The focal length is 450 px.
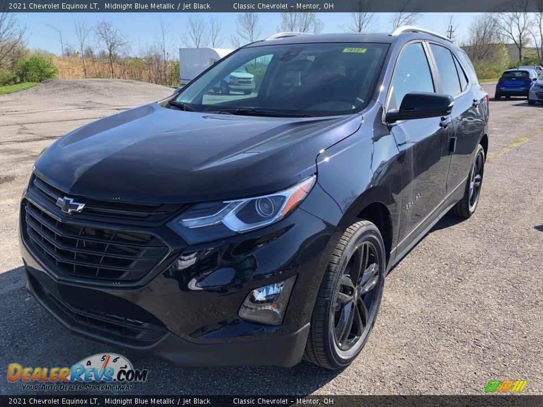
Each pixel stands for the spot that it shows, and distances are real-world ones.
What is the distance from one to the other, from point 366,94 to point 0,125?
11490 millimetres

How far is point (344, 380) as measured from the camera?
2467 millimetres

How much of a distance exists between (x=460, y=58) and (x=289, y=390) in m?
4.04

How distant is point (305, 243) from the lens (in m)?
1.99

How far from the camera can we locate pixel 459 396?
92.6 inches

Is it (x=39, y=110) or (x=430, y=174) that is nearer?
(x=430, y=174)

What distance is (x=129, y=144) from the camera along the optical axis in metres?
2.46

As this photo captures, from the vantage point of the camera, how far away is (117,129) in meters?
2.83

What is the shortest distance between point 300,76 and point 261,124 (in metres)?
0.84

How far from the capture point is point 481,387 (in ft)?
7.93

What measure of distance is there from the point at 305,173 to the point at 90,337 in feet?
4.16

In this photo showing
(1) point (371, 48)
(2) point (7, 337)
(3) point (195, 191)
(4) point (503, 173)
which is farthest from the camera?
(4) point (503, 173)

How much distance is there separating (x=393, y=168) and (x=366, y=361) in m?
1.16

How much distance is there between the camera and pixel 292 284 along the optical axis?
6.46 feet

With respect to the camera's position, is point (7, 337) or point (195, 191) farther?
point (7, 337)

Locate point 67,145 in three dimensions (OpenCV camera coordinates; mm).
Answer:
(-1219, -347, 2678)

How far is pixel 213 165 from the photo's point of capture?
83.5 inches

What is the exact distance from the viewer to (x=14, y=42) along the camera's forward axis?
2552 cm

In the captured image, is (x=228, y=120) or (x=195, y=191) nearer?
(x=195, y=191)

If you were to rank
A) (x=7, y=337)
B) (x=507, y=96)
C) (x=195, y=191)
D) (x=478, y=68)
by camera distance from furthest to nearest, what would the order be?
(x=478, y=68) > (x=507, y=96) > (x=7, y=337) > (x=195, y=191)

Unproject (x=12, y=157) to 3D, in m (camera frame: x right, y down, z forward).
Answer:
(-4.26, -0.75, 7.38)

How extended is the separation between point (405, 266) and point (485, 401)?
5.47 feet

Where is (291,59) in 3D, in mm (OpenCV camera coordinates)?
(156, -1157, 3586)
